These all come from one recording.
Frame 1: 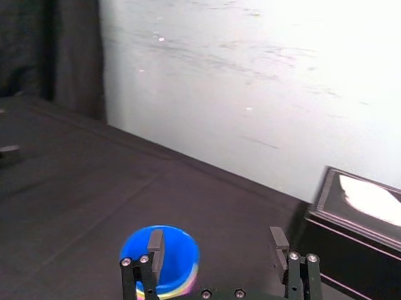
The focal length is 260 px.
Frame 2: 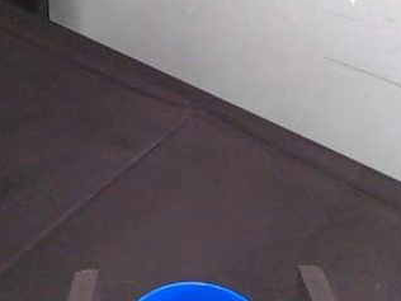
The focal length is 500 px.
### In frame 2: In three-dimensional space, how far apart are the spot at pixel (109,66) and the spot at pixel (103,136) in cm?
12.0cm.

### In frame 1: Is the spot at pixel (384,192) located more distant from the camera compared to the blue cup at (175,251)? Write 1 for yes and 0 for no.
1

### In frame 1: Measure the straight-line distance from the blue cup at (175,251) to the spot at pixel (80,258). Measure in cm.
15.0cm.

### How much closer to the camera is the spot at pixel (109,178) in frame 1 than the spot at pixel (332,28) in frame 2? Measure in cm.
20.7cm.

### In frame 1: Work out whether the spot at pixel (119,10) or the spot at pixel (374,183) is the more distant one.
The spot at pixel (119,10).

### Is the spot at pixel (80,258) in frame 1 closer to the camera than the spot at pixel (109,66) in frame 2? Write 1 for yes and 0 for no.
1

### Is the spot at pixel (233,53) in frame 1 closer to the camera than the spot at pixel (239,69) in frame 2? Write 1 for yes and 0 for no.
1

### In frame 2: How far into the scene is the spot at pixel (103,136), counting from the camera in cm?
44.0cm.

